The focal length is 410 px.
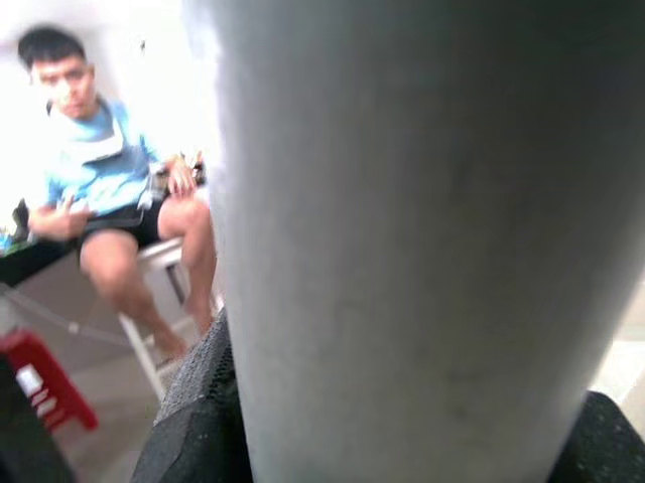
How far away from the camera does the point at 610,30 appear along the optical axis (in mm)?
37

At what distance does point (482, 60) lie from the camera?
0.124 ft

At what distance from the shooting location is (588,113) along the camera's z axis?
3.9 centimetres

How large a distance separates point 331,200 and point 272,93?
13 millimetres

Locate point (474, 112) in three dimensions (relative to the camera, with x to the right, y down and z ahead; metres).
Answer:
(0.014, -0.012, 0.039)

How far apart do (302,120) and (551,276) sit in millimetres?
33

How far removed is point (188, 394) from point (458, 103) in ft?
0.183

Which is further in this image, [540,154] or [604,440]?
[604,440]

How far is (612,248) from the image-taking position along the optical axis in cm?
4.7

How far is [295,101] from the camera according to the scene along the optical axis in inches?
1.67

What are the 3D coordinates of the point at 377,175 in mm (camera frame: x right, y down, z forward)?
(6, -7, 43)

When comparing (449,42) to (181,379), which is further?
(181,379)

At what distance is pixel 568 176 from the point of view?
4.1 cm

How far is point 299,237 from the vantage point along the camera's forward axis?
0.048 m

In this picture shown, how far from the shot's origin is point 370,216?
0.145 ft

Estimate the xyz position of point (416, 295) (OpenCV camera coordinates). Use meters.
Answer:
(0.011, 0.006, 0.047)

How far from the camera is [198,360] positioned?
0.068 metres

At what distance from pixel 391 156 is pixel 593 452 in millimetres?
57
